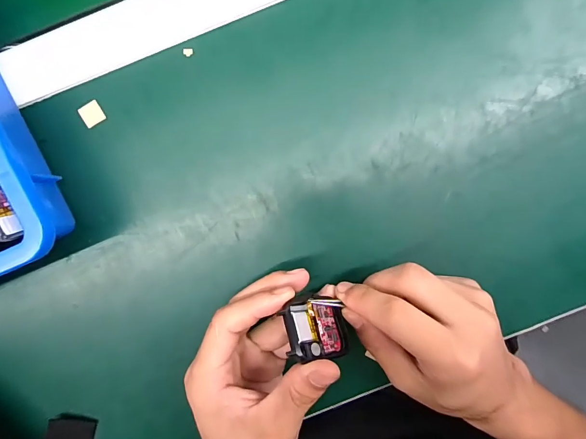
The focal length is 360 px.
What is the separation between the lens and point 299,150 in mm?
274

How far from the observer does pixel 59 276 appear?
274mm

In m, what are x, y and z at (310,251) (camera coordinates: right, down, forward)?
(0.013, 0.025, 0.279)

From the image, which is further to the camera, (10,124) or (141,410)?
(141,410)

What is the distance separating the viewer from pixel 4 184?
208 millimetres

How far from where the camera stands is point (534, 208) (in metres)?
0.277

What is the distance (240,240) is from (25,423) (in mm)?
211

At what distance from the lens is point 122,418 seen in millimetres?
285

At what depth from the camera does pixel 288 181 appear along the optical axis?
275 millimetres

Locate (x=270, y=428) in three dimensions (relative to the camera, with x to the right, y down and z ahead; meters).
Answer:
(-0.013, 0.119, 0.208)

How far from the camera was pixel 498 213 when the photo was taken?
0.277 meters

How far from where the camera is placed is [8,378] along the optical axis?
0.917ft

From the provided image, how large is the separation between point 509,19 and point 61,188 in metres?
0.354

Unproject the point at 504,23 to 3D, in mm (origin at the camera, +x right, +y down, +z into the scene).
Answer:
(156, -145, 268)

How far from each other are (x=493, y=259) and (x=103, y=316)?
0.989 feet

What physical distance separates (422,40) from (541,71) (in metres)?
0.092

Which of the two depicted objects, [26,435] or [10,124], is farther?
[26,435]

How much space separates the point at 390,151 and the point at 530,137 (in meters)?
0.106

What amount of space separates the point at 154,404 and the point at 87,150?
0.204 metres

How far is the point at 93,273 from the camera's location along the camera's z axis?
27.5 centimetres
